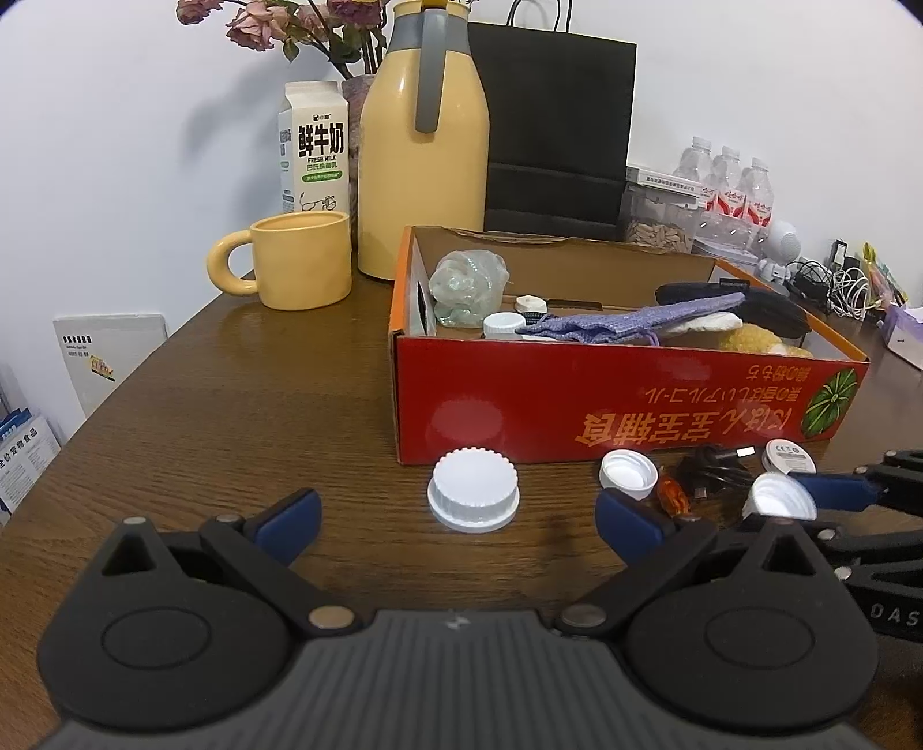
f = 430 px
Is the width of the ribbed lid at (x=473, y=497) smaller than 2 cm? (Y/N)
N
Getting the ribbed lid at (x=473, y=497) to the small open lid at (x=627, y=475) means moving it which way on screen, right or left?
Right
